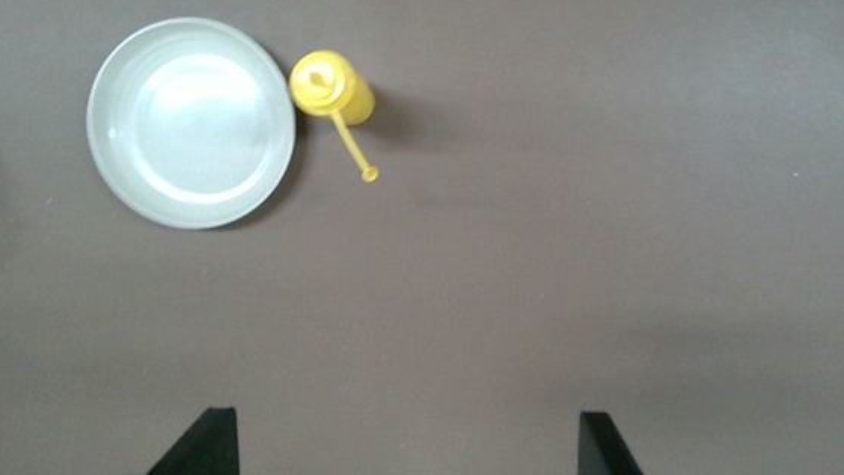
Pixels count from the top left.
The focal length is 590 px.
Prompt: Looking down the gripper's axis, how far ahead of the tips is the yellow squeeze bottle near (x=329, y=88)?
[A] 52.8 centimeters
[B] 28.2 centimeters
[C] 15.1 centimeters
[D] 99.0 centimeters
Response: [B]

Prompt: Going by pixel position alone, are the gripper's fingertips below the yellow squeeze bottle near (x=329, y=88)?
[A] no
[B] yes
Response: [B]

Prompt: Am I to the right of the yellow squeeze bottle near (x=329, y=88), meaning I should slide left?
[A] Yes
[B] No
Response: [A]

